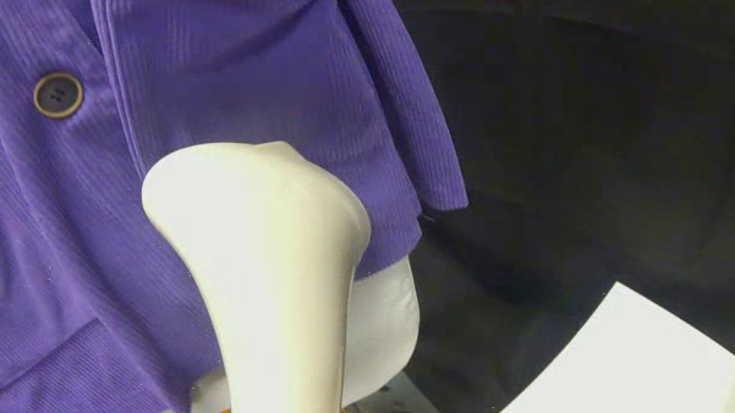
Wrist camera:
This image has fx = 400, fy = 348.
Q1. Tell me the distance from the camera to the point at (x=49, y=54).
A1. ~4.2in

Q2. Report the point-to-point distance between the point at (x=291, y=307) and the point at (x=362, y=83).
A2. ~4.8in

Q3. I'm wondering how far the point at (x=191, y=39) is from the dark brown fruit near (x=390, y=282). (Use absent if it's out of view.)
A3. absent

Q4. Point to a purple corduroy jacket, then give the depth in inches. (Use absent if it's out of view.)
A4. (x=0, y=193), 4.6in

